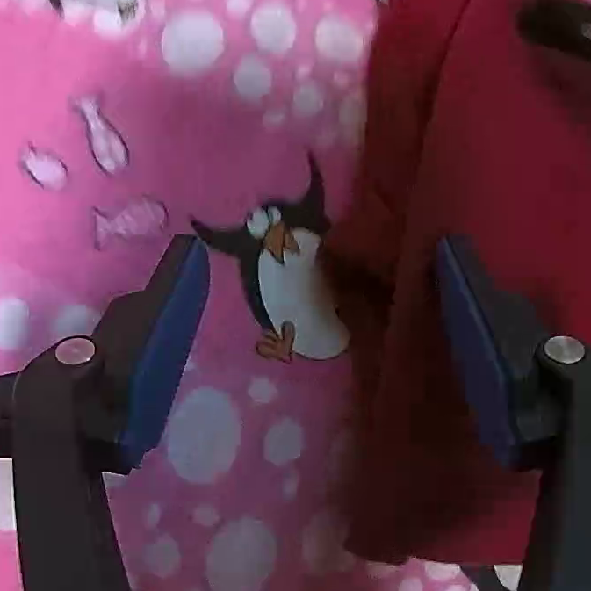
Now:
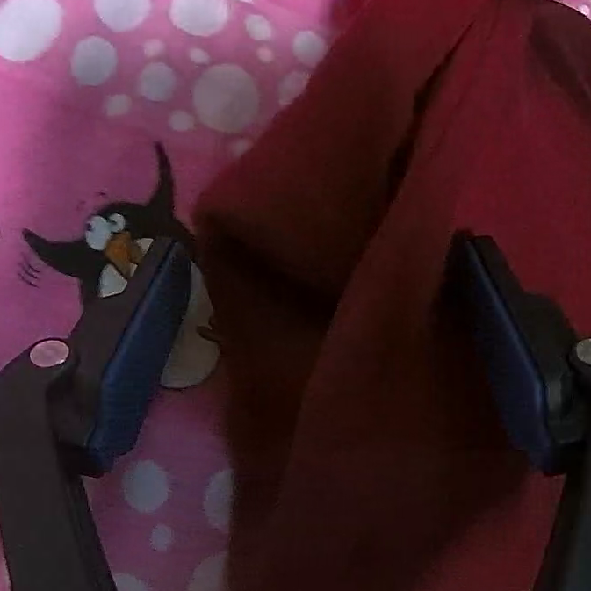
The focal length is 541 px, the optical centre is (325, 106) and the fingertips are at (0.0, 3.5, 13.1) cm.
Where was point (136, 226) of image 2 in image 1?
[290, 219]
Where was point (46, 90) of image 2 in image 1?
[212, 101]
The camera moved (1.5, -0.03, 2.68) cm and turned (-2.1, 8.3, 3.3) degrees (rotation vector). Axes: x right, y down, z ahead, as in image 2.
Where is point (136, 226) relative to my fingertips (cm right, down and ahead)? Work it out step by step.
Match in image 1: (290, 219)
Lens distortion: too large to triangulate
Estimated depth: about 12.1 cm
Right of the camera: about -4.5 cm
Down from the camera: about 2.8 cm
From the fingertips = (right, down, depth) - fingertips = (-4.5, 2.8, 12.1) - (0.0, 3.5, 13.1) = (-4.5, -0.7, -1.0) cm
If I closed now, would that point be between the fingertips? maybe
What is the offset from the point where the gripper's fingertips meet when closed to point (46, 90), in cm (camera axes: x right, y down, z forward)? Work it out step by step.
Match in image 1: (212, 101)
Lens distortion: too large to triangulate
Estimated depth: about 12.6 cm
Right of the camera: about -7.2 cm
Down from the camera: about -0.4 cm
From the fingertips = (right, down, depth) - fingertips = (-7.2, -0.4, 12.6) - (0.0, 3.5, 13.1) = (-7.2, -3.9, -0.5) cm
If I closed now, would that point be between the fingertips? no
